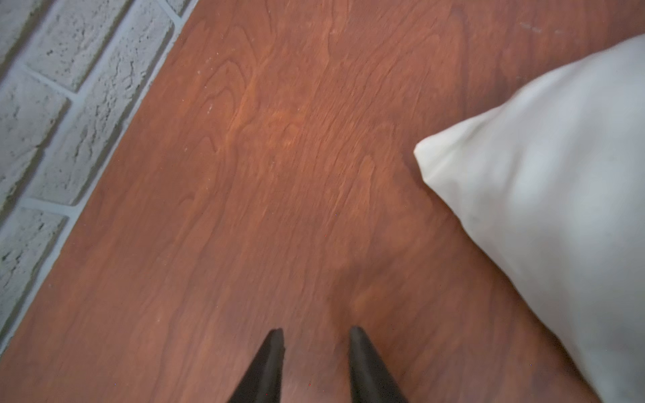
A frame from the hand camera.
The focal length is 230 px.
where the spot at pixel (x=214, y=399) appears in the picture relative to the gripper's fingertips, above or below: Below.
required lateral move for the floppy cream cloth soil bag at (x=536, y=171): Right.
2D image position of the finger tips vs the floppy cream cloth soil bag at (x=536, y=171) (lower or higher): Lower.
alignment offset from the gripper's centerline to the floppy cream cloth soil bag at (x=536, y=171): 77 mm to the right, 63 mm up.
